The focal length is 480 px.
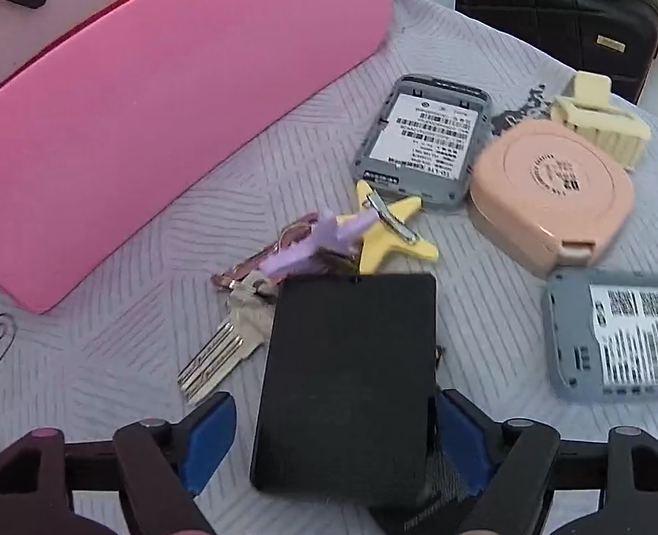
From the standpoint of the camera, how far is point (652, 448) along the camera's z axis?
74mm

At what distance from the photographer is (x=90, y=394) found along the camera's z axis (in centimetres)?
20.0

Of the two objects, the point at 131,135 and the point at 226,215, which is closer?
the point at 131,135

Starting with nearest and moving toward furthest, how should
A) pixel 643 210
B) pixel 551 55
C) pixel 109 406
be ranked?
pixel 109 406 → pixel 643 210 → pixel 551 55

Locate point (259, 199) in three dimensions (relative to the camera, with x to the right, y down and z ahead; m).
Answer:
(-0.036, -0.035, 0.251)

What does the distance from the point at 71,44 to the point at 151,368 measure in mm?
140

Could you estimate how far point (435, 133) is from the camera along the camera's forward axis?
10.15 inches

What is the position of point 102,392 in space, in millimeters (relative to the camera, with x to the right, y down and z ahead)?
(-103, 55, 200)

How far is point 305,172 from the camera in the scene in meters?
0.26

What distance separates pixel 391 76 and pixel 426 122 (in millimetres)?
54

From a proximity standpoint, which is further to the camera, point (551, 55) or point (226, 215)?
point (551, 55)

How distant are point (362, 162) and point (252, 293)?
3.43 inches

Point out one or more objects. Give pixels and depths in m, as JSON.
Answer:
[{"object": "pink round case", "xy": [553, 194], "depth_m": 0.205}, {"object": "black suitcase", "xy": [557, 20], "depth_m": 0.663}, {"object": "pink box", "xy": [156, 98], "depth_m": 0.198}]

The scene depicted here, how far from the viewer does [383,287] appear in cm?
16.3

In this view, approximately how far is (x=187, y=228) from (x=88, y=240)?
53 mm

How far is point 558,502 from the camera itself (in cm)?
14.7

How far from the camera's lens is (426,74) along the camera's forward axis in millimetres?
297

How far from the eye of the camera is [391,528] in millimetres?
157
